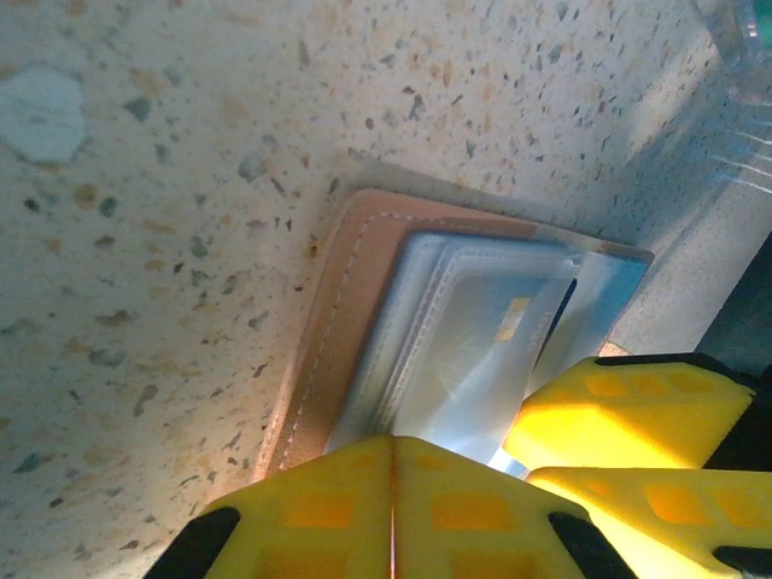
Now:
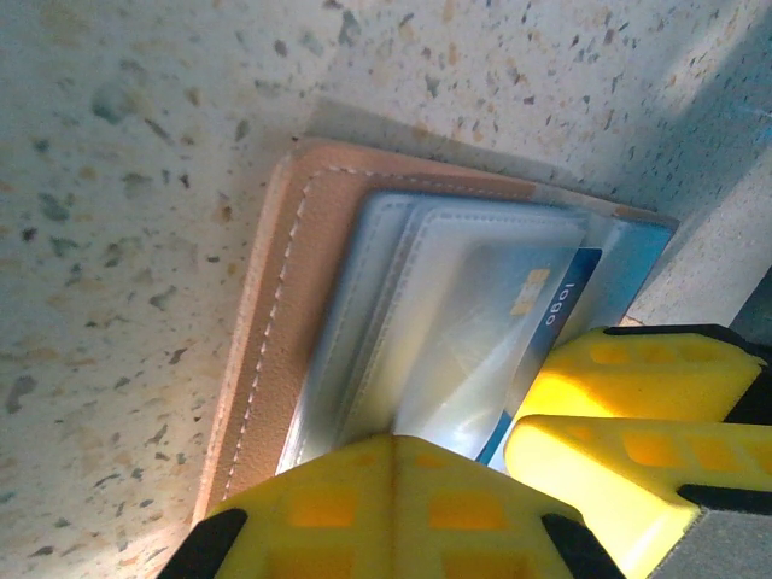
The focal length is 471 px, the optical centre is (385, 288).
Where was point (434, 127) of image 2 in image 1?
[469, 181]
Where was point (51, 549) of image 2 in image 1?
[137, 543]
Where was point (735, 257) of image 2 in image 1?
[697, 290]
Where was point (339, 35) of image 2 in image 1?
[410, 113]
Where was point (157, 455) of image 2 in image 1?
[229, 459]
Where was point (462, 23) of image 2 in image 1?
[496, 101]
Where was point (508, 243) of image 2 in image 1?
[523, 277]
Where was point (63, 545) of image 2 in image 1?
[146, 540]
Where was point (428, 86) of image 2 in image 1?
[468, 149]
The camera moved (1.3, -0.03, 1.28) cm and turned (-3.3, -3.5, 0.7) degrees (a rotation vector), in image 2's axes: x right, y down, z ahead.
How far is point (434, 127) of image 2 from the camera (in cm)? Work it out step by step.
Match in image 1: (469, 181)
Lens distortion: small
Corrected for the turn = (469, 181) rotated by (3.3, 3.5, -0.7) degrees = (499, 149)
Shift in x = 499 - 434 = 65 px
Pixels from centre = 499 - 385 = 114 px
Depth = (focal length * move right - pixels from centre * move ahead) / shift = (471 * 1.3 - 114 * 1.28) / 65 = (612.3 - 145.92) / 65 = 466.38 / 65 = 7.2 cm
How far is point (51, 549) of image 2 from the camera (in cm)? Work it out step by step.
Match in image 1: (137, 543)
Lens distortion: small
Corrected for the turn = (137, 543) rotated by (3.3, 3.5, -0.7) degrees = (182, 505)
Shift in x = 182 - 51 = 131 px
Pixels from centre = 182 - 385 = -203 px
Depth = (focal length * move right - pixels from centre * move ahead) / shift = (471 * 1.3 - (-203) * 1.28) / 131 = (612.3 - (-259.84)) / 131 = 872.14 / 131 = 6.7 cm
